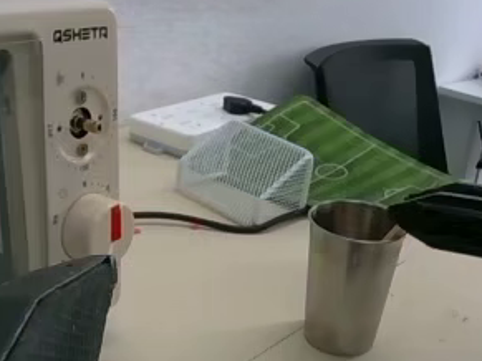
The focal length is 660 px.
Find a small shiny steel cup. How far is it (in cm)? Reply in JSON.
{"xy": [353, 247], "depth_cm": 38.0}
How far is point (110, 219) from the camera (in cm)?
32.4
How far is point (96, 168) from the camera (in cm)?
31.9
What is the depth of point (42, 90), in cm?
28.0
